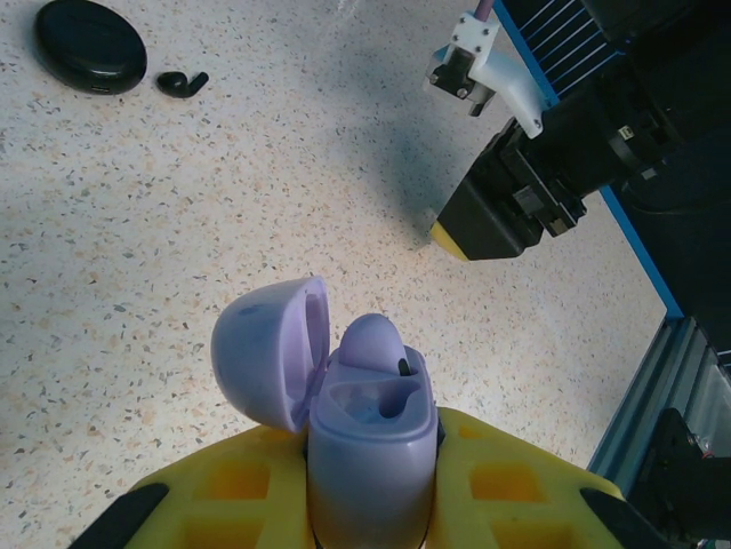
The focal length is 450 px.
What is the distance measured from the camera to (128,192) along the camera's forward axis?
0.219m

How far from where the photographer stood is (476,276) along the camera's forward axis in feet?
1.182

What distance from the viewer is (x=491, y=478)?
68mm

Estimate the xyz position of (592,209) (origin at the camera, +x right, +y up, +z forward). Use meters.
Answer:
(0.281, 0.079, 0.547)

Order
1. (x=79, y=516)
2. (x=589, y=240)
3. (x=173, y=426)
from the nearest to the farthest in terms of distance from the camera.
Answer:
(x=79, y=516) < (x=173, y=426) < (x=589, y=240)

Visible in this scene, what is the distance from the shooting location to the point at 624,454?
0.397 metres

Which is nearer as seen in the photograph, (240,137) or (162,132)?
(162,132)

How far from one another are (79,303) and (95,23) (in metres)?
0.142

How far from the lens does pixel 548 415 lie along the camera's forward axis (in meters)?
0.349

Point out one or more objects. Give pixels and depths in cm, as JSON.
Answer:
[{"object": "earbud", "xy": [181, 84], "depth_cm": 24.9}, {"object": "pale lavender charging case", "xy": [371, 439], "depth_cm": 6.1}]

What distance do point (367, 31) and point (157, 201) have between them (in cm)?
27.0

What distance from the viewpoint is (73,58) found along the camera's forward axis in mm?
209

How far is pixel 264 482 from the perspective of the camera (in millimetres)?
69

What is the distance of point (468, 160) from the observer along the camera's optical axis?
41.7cm

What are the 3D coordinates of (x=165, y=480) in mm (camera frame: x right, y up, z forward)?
(-29, -30, 63)

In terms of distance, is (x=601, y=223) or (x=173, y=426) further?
(x=601, y=223)

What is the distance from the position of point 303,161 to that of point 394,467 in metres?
0.258

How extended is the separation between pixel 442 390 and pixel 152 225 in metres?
0.200
